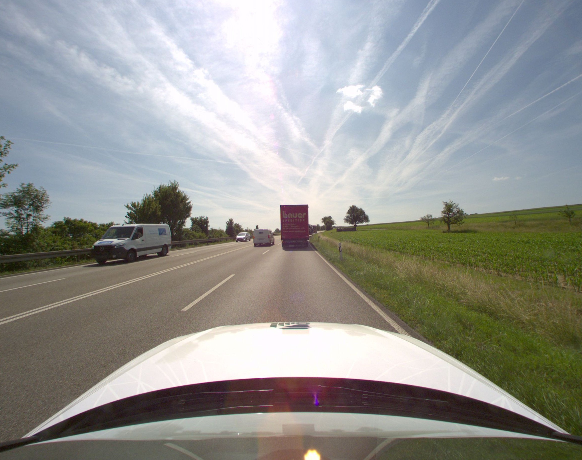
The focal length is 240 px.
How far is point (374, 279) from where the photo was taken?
288 inches

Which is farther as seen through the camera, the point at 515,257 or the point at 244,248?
the point at 244,248

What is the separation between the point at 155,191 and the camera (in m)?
30.3

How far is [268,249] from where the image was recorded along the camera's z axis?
20.8 metres

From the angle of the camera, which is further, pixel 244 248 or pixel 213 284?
pixel 244 248

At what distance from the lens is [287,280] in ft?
25.0

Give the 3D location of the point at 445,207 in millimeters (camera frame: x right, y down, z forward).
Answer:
(32116, -4713, 51179)

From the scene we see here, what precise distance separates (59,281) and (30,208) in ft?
32.2

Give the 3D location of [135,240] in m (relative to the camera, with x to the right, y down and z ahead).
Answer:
(-9.68, 0.62, 14.87)

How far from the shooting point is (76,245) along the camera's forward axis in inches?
648

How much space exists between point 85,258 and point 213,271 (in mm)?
14051

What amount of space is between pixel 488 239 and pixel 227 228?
44.9 m

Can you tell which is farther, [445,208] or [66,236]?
[445,208]

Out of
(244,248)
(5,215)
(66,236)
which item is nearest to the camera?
(5,215)

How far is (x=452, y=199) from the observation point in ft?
163

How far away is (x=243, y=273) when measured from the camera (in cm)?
899

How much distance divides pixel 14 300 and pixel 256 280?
612 cm

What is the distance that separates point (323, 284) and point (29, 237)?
17.7 metres

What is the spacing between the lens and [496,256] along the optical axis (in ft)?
47.0

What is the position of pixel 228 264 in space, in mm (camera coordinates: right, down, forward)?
(-2998, 1640, 11510)

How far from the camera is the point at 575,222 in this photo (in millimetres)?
40414

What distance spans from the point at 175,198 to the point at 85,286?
24347mm

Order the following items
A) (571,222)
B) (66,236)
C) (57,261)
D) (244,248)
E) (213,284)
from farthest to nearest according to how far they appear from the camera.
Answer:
(571,222)
(244,248)
(66,236)
(57,261)
(213,284)
